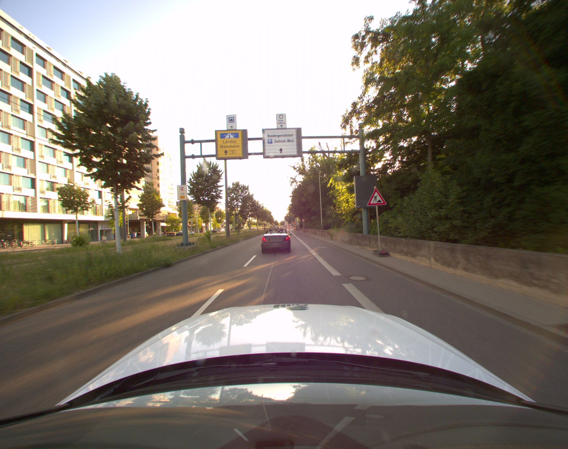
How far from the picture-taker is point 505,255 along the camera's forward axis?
4251mm

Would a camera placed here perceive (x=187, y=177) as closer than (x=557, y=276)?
No

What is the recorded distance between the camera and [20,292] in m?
4.32

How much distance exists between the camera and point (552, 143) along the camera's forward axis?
4783 millimetres

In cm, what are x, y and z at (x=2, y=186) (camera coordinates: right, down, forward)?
(-3857, -493, 2869)

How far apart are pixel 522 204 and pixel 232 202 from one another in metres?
25.1

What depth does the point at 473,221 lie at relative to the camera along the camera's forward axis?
22.2 feet

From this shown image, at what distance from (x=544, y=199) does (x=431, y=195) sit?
113 inches

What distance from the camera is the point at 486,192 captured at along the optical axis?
7.13 m

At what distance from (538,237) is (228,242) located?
1746 centimetres

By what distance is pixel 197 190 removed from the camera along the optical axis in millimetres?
16828

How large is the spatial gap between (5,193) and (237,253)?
130 feet

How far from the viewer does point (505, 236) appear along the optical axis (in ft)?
21.0

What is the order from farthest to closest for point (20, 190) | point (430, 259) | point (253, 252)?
point (20, 190) > point (253, 252) > point (430, 259)

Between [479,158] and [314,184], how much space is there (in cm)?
2601

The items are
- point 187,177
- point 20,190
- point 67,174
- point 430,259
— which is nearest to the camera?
point 430,259

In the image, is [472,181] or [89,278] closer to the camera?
[89,278]

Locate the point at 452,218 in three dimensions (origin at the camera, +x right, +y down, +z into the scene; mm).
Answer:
(5474, -146, 7082)

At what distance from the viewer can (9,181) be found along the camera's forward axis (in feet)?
97.0

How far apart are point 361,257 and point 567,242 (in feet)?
19.5

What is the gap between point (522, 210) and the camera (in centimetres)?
528

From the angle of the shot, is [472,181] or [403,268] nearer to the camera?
[403,268]

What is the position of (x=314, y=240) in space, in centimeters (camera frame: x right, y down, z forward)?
(267, 171, 2165)
